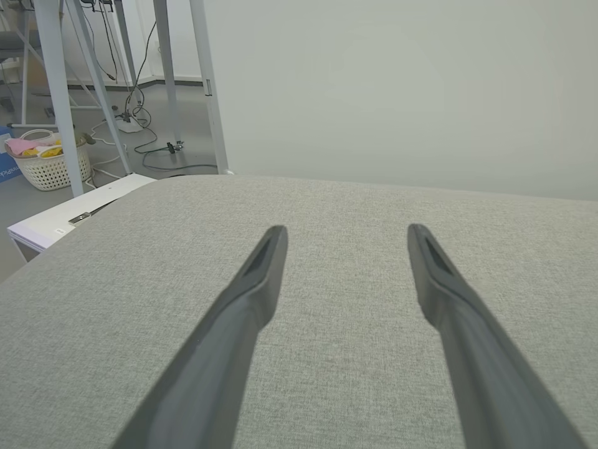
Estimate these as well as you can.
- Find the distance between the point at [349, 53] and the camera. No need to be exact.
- about 57 centimetres
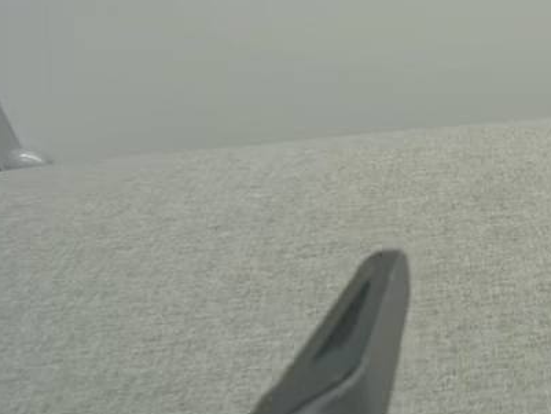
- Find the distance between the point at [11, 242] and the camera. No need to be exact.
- about 31 centimetres
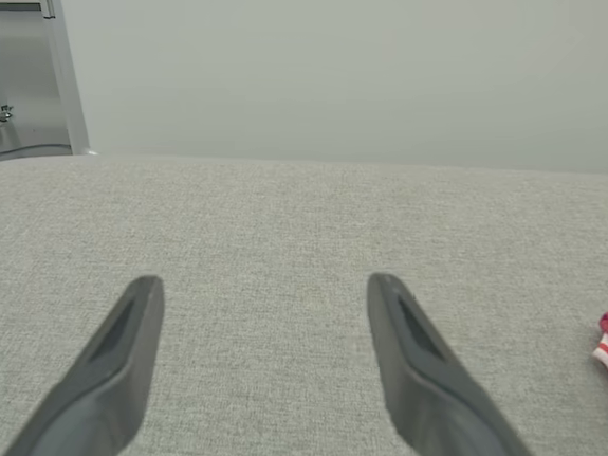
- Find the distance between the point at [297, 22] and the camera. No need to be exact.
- about 62 centimetres
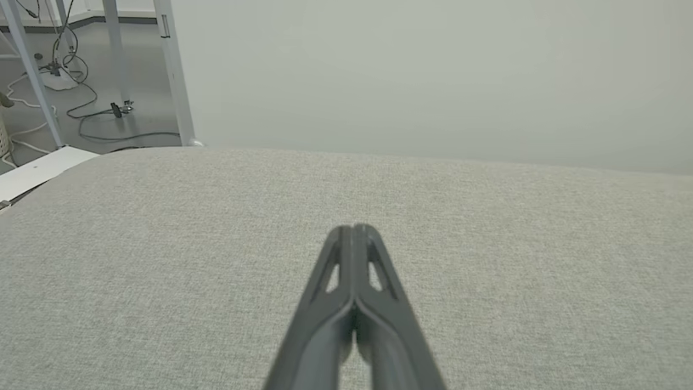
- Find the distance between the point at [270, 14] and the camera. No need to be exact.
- about 63 centimetres
